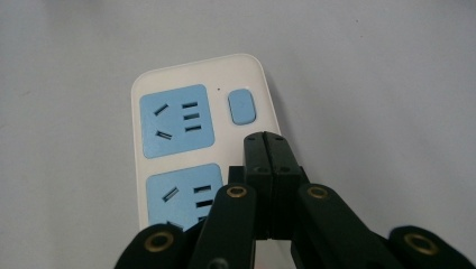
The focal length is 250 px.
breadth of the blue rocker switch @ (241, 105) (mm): 11
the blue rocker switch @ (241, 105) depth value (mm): 119
